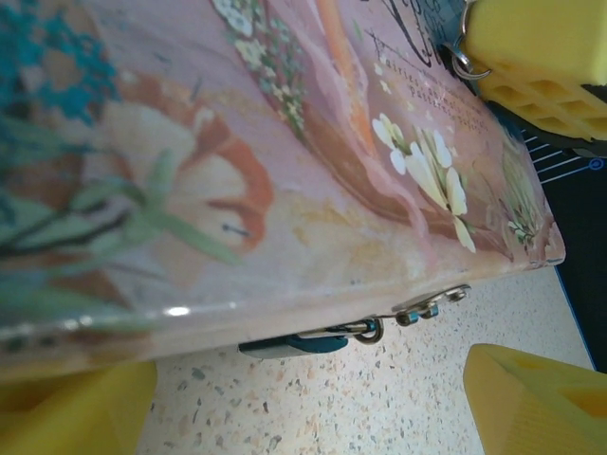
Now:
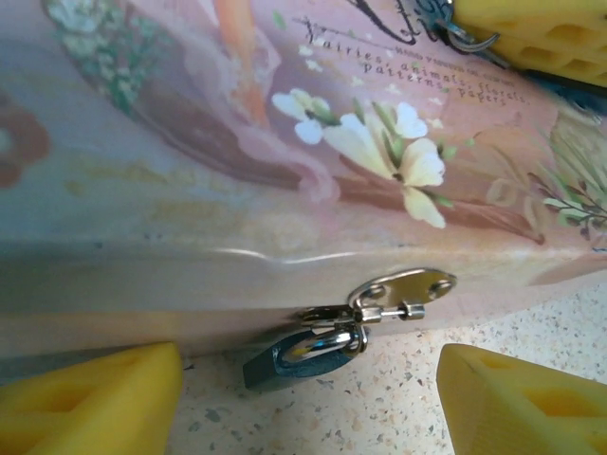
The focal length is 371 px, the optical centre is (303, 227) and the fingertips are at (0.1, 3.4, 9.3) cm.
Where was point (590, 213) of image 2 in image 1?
[525, 233]
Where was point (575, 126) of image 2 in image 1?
[510, 154]
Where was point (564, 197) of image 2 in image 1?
[515, 220]
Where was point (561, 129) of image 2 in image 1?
[505, 157]
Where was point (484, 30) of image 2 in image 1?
[482, 64]
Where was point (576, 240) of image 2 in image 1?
[524, 256]
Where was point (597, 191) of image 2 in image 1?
[525, 212]
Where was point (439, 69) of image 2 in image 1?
[446, 95]
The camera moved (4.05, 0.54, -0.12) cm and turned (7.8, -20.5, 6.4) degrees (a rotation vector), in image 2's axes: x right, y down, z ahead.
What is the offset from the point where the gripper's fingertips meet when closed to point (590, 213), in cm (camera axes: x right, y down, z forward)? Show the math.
In image 1: (525, 233)
Lens distortion: small
Without the rotation = (525, 233) rotated by (-7.8, 20.5, -6.4) degrees = (773, 252)
Disparity in x = 773 - 590 = 183 px
Pixels from centre = 773 - 303 = 470 px
Depth = (focal length × move right - pixels from centre × move ahead) / disparity = (371 × 4.05 - 470 × (-0.12)) / 183 = (1502.55 - (-56.4)) / 183 = 1558.95 / 183 = 8.5 cm
Right of the camera = (x - centre x) × depth / focal length = (590 - 303) × 8.5 / 371 = 6.6 cm
Down from the camera = (y - centre y) × depth / focal length = (213 - 227) × 8.5 / 371 = -0.3 cm
From the fingertips = (right, down, depth) - fingertips = (6.6, -0.3, 8.5) - (0.1, 3.4, 9.3) = (6.5, -3.7, -0.8) cm
Between the fingers? no
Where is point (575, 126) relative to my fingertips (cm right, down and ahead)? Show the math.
In image 1: (510, 154)
Lens distortion: small
Without the rotation = (510, 154) rotated by (-7.8, 20.5, -6.4) degrees = (718, 152)
Disparity in x = 718 - 575 = 143 px
Pixels from centre = 718 - 303 = 415 px
Depth = (focal length × move right - pixels from centre × move ahead) / disparity = (371 × 4.05 - 415 × (-0.12)) / 143 = (1502.55 - (-49.8)) / 143 = 1552.35 / 143 = 10.9 cm
Right of the camera = (x - centre x) × depth / focal length = (575 - 303) × 10.9 / 371 = 8.0 cm
Down from the camera = (y - centre y) × depth / focal length = (126 - 227) × 10.9 / 371 = -3.0 cm
From the fingertips = (right, down, depth) - fingertips = (8.0, -3.0, 10.9) - (0.1, 3.4, 9.3) = (7.9, -6.4, 1.6) cm
Between the fingers? no
